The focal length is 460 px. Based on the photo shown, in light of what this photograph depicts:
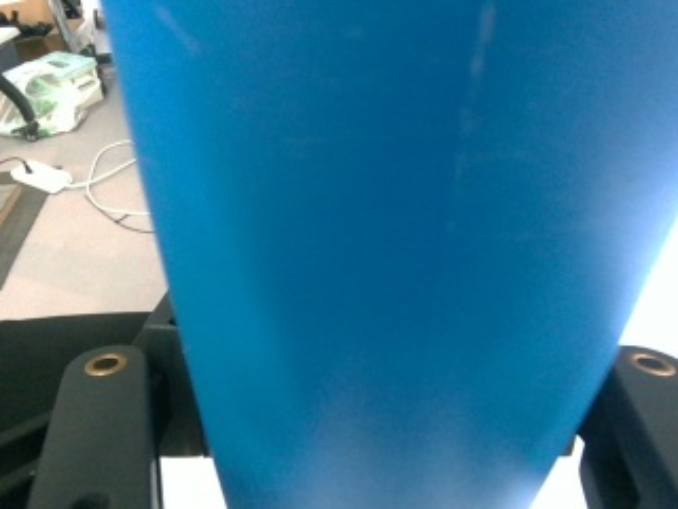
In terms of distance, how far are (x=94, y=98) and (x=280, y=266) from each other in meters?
3.324

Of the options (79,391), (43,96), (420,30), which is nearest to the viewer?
(420,30)

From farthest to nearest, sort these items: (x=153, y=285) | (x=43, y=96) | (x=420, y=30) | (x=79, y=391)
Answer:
(x=43, y=96) > (x=153, y=285) > (x=79, y=391) > (x=420, y=30)

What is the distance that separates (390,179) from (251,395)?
35 mm

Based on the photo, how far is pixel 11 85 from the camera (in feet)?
7.456

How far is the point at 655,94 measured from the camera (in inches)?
1.60

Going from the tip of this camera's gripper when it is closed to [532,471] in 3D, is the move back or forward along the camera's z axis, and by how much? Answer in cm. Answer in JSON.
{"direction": "back", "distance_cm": 3.6}

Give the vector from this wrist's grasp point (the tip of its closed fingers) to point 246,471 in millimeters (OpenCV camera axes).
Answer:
(-15, 28, -40)

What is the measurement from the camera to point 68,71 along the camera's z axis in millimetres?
2683

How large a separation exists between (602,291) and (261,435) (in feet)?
0.153

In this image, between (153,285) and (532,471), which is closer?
(532,471)

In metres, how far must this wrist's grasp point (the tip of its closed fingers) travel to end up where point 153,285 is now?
1.430

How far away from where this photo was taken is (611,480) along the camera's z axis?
7.3 centimetres

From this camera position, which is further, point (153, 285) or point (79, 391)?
point (153, 285)

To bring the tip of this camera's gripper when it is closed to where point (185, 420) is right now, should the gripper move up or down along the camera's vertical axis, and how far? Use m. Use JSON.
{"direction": "down", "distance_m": 0.024}

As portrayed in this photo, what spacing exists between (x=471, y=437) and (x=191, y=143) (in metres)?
0.051

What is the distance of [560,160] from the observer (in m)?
0.041

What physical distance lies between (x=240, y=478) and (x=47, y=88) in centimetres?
313.1

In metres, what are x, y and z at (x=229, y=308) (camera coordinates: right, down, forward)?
(-0.012, 0.006, 0.051)

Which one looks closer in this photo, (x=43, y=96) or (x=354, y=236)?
(x=354, y=236)

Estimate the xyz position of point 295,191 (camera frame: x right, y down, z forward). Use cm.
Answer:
(-0.4, -0.6, 4.2)

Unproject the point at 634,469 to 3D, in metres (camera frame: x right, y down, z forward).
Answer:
(0.039, 0.028, 0.063)

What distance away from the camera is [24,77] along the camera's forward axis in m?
2.494

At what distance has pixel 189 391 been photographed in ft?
0.268

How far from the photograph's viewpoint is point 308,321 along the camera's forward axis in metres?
0.050

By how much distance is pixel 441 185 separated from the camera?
1.63 inches
